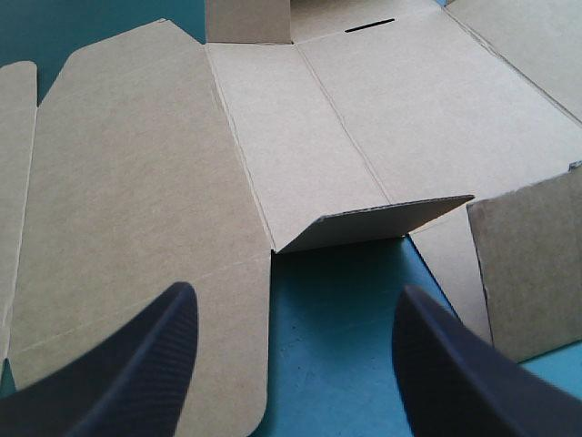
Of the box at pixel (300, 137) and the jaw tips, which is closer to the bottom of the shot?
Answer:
The jaw tips
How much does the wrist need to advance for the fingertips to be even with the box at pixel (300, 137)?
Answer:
Roughly 288 millimeters
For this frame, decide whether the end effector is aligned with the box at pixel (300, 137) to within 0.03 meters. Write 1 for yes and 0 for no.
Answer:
1
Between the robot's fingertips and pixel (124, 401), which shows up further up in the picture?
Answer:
The robot's fingertips
